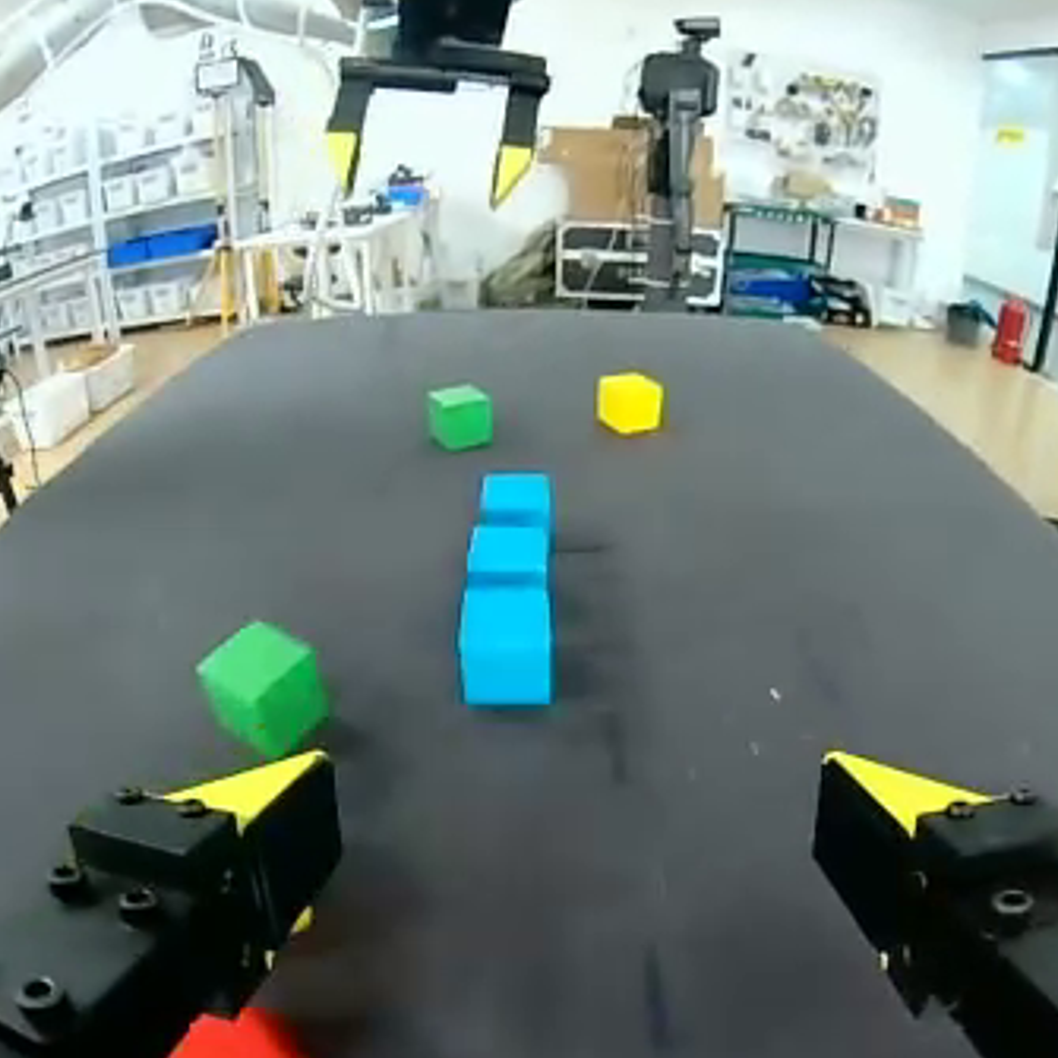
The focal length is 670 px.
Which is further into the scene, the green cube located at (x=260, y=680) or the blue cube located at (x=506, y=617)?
The blue cube lies farther out.
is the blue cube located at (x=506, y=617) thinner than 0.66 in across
no
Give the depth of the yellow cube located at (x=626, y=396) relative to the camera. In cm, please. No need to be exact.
Depth: 43 cm.
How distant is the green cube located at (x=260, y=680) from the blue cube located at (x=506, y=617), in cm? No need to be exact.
It comes to 9 cm.
